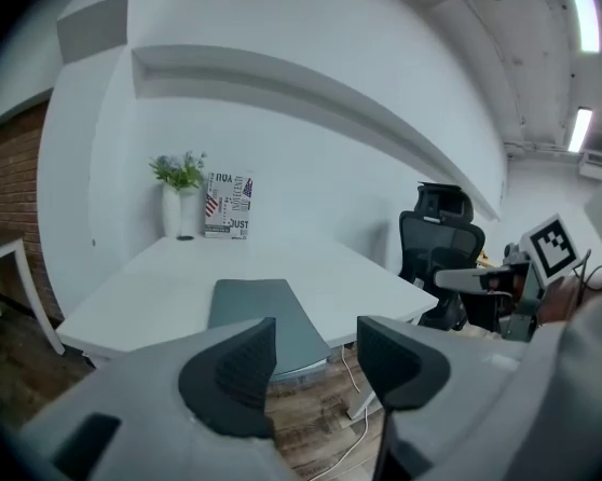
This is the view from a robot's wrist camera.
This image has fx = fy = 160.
real distance the notebook at <257, 303> to the spot at pixel <285, 317> (meters):
0.060
real distance the spot at pixel <410, 217> to the spot at pixel <354, 369> (meters):
1.014
real distance the spot at pixel <387, 212> to the spot at pixel <207, 148> (meters):
1.047
real distance the spot at pixel <264, 237> to the spot at pixel <358, 289> (meters):
0.500
depth to the spot at pixel <410, 217> (meters):
0.830
the spot at pixel <285, 317> distance to camera (meters):
0.254
measured depth of the notebook at <257, 303> (meters):
0.280
